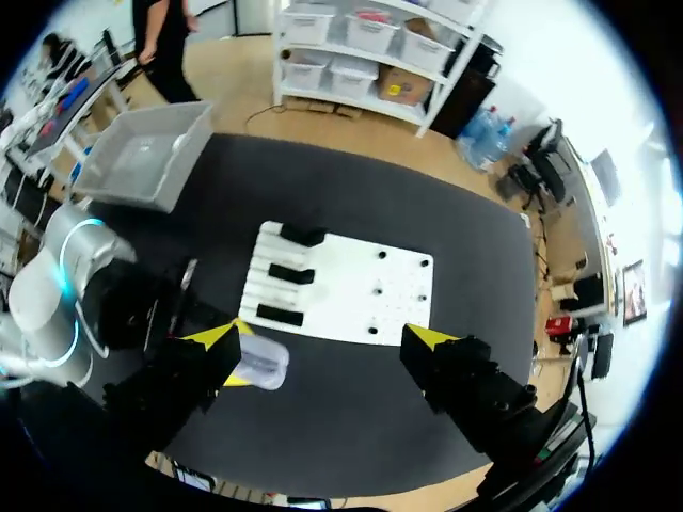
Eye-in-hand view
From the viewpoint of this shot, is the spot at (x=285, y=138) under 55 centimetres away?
no
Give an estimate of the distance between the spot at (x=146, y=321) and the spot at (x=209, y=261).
It comes to 18.6 centimetres.
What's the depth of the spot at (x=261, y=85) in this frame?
Estimated at 155.0 centimetres.
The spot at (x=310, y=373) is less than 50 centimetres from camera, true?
yes
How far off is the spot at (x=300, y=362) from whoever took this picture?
Estimated at 29.8 centimetres.
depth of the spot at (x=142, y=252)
Around 31.4 centimetres.
